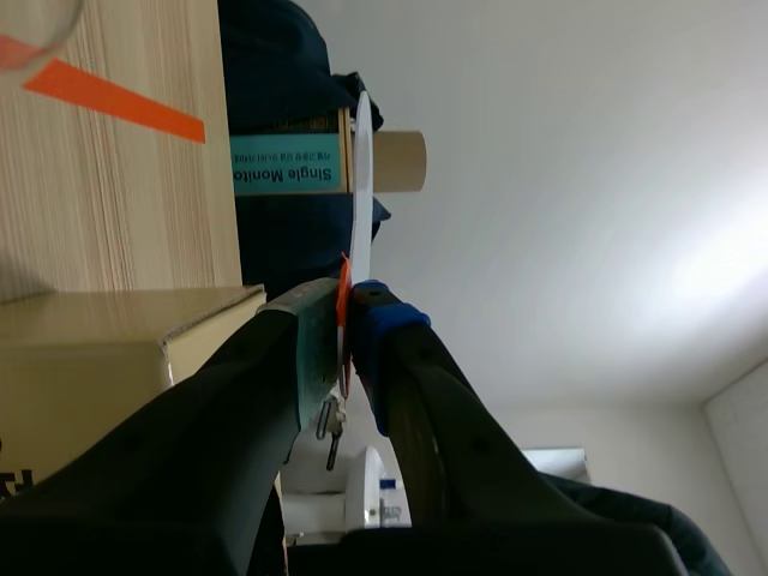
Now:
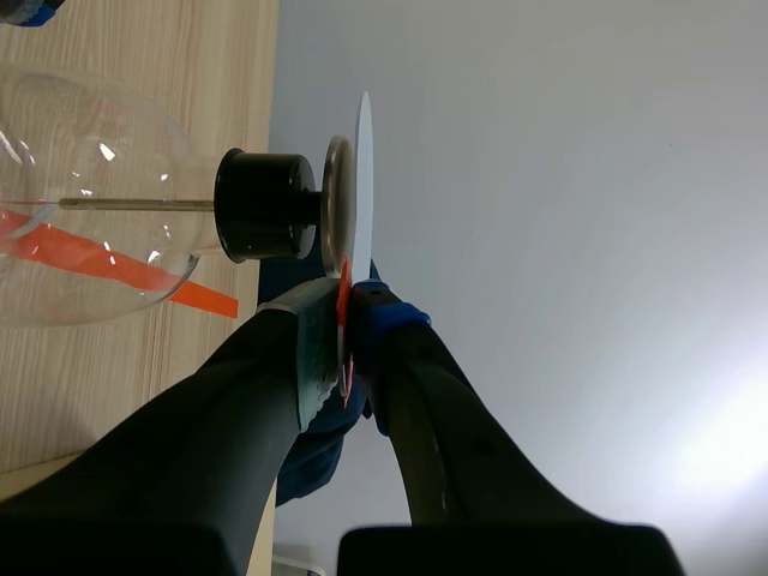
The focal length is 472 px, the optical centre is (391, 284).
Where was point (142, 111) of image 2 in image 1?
out of view
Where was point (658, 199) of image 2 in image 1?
out of view
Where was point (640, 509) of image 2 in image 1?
[629, 325]
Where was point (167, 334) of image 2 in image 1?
[114, 158]
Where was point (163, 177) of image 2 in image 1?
out of view
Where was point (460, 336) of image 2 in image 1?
[459, 165]
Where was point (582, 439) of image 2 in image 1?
[580, 265]
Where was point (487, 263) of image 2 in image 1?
[489, 77]
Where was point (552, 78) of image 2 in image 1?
out of view
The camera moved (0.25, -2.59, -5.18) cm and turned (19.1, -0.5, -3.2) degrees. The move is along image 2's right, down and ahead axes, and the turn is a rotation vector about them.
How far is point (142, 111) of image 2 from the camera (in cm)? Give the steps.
Match in image 1: out of view, so can't triangulate
Depth by eye ~ 30.9 cm
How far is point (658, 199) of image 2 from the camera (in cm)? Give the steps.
Match in image 1: out of view, so can't triangulate
Depth by eye ~ 98.7 cm
